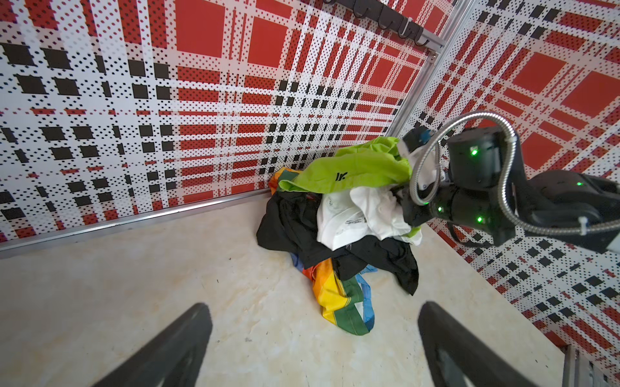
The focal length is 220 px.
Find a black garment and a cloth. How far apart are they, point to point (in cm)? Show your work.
Black garment: pixel (287, 229), depth ≈ 45.9 cm
Cloth: pixel (386, 171), depth ≈ 38.4 cm
Difference in the image plane ≈ 21.2 cm
Depth difference = 45.9 - 38.4 = 7.5 cm
Distance = √(difference in the image plane² + depth difference²) = √(21.2² + 7.5²) = 22.5 cm
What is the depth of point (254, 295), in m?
0.408
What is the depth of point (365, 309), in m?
0.448
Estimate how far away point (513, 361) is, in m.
0.487
